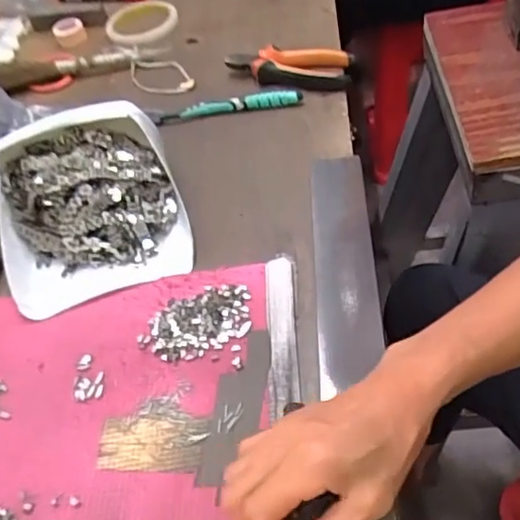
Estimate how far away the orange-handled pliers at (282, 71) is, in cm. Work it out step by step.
Edge pixels: (225, 64), (357, 69)
True size across the view: about 15.1 cm
Size in the image = sqrt((357 - 225)^2 + (69 - 64)^2) = 132 px
Focal length: about 580 px
Depth = focal length * true size / size in the image = 580 * 15.1 / 132 = 66.3 cm
